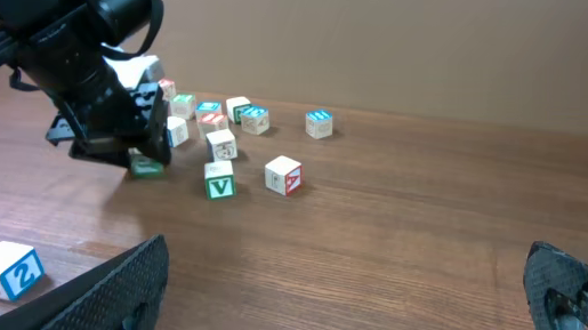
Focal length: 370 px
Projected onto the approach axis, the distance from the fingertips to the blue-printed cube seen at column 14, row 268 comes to 0.131 metres.
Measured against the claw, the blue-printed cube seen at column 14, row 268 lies left.
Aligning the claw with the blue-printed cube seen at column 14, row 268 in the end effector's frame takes 0.250 metres to the left and 0.142 metres down.
